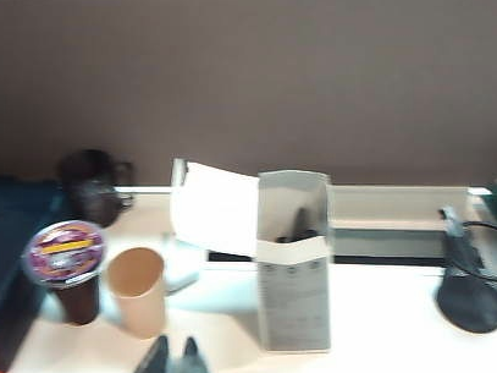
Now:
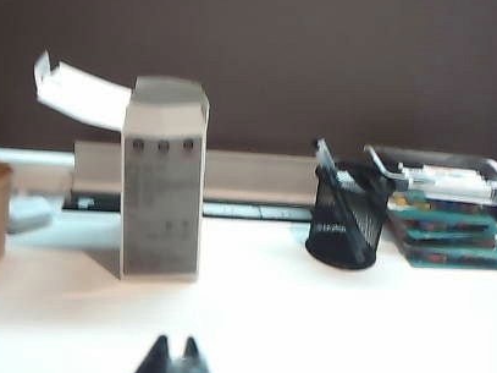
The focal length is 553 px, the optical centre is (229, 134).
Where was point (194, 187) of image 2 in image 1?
[322, 293]
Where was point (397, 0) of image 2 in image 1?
out of view
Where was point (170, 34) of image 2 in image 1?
[288, 87]
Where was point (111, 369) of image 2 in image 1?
out of view
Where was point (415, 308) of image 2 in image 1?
out of view
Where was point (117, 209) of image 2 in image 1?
hidden
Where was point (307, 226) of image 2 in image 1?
[436, 269]
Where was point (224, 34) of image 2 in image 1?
[343, 83]
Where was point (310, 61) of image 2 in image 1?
[438, 98]
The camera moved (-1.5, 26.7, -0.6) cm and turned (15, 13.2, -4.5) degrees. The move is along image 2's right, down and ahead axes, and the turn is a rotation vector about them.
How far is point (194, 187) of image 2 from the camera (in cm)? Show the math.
In image 1: (322, 293)
Lens distortion: small
Corrected for the turn = (322, 293) rotated by (-15, -13.2, 4.5) degrees = (176, 467)
Parallax in y = 467 - 187 = 280 px
Pixels from centre = 467 - 134 = 333 px
Depth = (focal length × move down - pixels from centre × move ahead) / parallax = (553 × 26.7 - 333 × (-0.6)) / 280 = (14765.1 - (-199.8)) / 280 = 14964.9 / 280 = 53.4 cm
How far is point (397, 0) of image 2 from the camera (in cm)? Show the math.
In image 1: out of view, so can't triangulate
Estimated depth ≈ 74.8 cm
